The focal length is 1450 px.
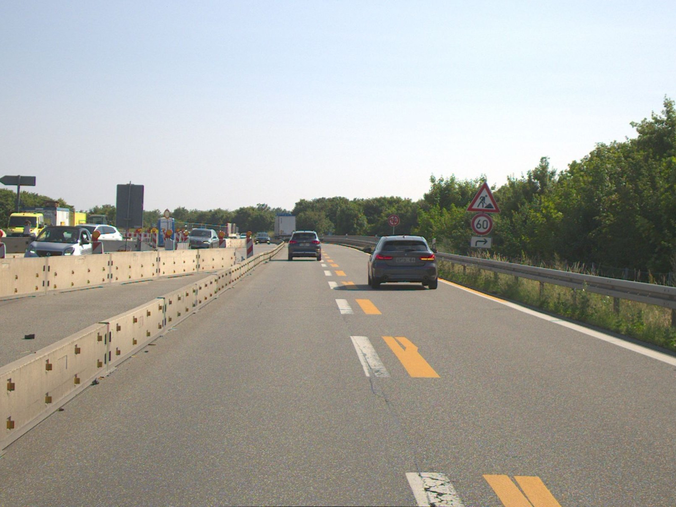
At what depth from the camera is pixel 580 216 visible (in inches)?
1971

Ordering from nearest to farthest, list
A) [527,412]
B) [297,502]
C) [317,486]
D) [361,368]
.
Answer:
1. [297,502]
2. [317,486]
3. [527,412]
4. [361,368]

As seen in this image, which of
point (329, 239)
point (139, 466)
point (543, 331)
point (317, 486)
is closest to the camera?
point (317, 486)

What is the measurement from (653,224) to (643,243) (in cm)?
284

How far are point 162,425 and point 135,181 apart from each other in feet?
186

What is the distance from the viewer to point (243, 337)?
20063 millimetres

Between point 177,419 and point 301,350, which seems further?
point 301,350

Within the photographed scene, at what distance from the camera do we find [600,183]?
161ft

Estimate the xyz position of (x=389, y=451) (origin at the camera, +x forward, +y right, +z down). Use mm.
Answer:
(9900, 352, 1343)

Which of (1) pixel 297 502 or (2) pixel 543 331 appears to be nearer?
(1) pixel 297 502

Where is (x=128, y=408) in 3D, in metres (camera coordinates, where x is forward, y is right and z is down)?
(12.07, -1.75, 1.29)

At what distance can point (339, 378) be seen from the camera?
48.3 feet

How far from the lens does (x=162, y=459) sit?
369 inches

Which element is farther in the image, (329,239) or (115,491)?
(329,239)

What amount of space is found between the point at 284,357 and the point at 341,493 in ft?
28.4

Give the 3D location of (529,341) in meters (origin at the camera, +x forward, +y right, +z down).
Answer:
(20.01, 2.64, 1.20)

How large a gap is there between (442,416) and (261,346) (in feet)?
23.2

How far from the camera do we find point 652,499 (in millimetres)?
8200

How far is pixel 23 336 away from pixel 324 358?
5.00 meters

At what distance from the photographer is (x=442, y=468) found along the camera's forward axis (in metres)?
9.28

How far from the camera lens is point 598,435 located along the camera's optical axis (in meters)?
10.8

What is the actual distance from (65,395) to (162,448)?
5.73 ft

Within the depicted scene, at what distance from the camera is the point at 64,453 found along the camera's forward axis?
32.0ft
